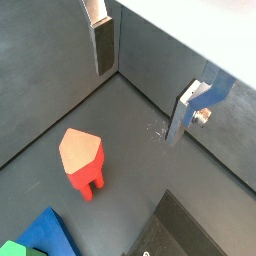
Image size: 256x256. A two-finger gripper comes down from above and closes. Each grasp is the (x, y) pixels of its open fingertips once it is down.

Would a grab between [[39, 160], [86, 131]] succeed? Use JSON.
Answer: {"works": false, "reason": "slips"}

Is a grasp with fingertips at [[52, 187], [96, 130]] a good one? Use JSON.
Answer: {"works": true}

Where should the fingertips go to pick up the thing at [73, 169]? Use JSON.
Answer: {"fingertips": [[61, 180], [109, 147]]}

